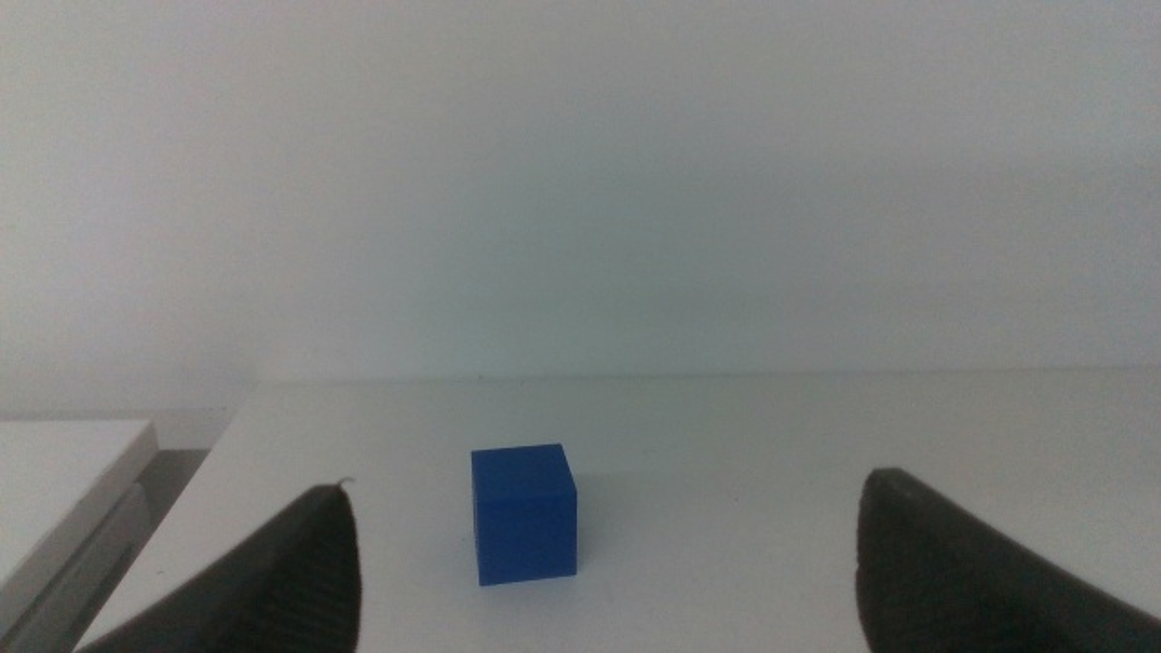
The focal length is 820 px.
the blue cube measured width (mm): 51
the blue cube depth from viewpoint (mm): 420
